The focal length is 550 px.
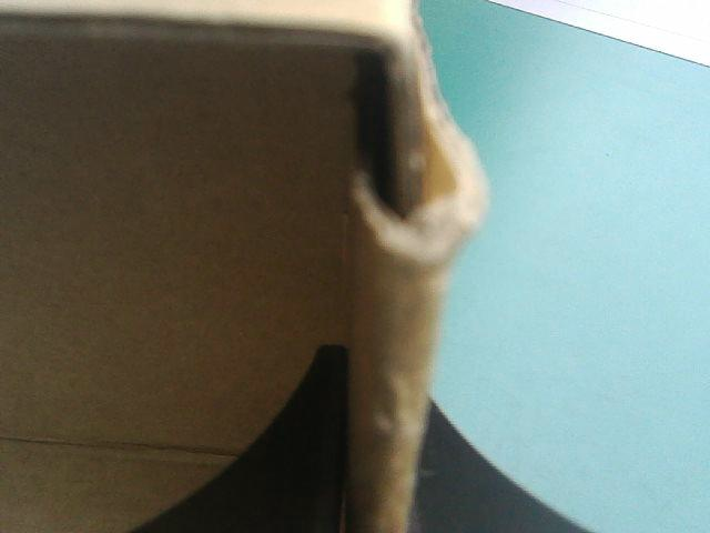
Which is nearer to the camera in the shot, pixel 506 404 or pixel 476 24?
pixel 506 404

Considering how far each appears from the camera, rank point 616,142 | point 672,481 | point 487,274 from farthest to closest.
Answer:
point 616,142 > point 487,274 > point 672,481

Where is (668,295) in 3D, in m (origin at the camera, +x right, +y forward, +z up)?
(0.155, 0.273, -0.027)

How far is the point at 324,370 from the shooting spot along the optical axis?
0.341 ft

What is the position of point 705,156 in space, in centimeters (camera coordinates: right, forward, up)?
(21.3, 33.5, 5.1)

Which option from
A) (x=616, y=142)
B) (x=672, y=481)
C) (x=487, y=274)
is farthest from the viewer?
(x=616, y=142)

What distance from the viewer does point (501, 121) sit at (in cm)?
34.9

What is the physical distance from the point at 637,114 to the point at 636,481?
23.5 cm

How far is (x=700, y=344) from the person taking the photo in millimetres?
258

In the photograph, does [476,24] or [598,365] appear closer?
[598,365]

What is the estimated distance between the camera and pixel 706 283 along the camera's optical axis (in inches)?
10.98

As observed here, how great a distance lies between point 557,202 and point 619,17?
21.6cm

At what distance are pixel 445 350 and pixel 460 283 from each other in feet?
0.12

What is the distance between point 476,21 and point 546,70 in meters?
0.07

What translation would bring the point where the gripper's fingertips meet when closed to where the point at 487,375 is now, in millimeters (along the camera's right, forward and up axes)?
(58, 121, -28)

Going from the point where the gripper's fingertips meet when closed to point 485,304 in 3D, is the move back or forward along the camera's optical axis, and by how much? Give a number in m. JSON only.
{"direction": "forward", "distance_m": 0.143}

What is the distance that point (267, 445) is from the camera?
3.12 inches

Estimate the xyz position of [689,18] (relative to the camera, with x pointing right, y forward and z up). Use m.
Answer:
(0.263, 0.432, 0.174)

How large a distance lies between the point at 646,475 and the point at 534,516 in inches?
7.68

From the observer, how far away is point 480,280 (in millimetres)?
274

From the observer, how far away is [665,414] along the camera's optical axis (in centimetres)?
23.6

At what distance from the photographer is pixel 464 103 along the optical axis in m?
0.36

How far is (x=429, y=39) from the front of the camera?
0.40 m

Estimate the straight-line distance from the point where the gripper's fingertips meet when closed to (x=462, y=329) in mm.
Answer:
144

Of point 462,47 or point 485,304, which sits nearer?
point 485,304

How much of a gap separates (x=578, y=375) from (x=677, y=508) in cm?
6.0

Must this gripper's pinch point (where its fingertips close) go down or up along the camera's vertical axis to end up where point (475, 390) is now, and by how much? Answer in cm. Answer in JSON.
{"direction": "down", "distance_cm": 3.3}
